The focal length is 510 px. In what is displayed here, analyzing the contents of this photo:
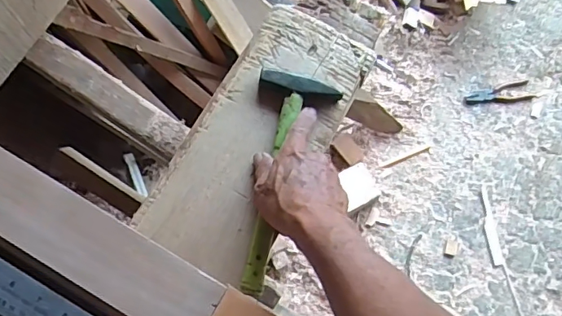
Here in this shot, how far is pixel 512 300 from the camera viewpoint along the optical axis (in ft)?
4.04

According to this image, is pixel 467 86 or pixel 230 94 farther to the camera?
pixel 467 86

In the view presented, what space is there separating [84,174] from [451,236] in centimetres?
89.4

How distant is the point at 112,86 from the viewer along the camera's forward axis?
673 mm

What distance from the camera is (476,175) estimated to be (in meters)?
1.30

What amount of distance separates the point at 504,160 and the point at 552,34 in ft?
1.32

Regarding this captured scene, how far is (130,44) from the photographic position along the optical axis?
878mm

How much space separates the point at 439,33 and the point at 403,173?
0.40 metres

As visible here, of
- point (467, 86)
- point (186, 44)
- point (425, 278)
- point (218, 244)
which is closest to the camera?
point (218, 244)

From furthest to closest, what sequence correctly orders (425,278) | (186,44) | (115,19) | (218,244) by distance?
(425,278) > (186,44) > (115,19) > (218,244)

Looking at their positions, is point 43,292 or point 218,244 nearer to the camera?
point 43,292

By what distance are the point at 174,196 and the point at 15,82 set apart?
2.154 feet

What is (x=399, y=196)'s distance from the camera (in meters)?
1.27

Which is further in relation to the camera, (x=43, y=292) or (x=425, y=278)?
(x=425, y=278)

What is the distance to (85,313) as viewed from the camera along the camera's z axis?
42.6cm

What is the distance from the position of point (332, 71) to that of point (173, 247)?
0.26 metres

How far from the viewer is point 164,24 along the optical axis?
1.00m

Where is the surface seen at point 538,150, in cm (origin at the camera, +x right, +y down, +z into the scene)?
(67.4, -2.0, 133.6)

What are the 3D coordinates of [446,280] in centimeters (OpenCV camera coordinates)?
(40.0, 29.6, 123.3)

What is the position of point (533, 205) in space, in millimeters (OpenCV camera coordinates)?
(640, 121, 1298)

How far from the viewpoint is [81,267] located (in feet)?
1.42

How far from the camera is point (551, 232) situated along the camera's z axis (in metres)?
1.27

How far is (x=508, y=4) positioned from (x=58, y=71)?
4.077 ft
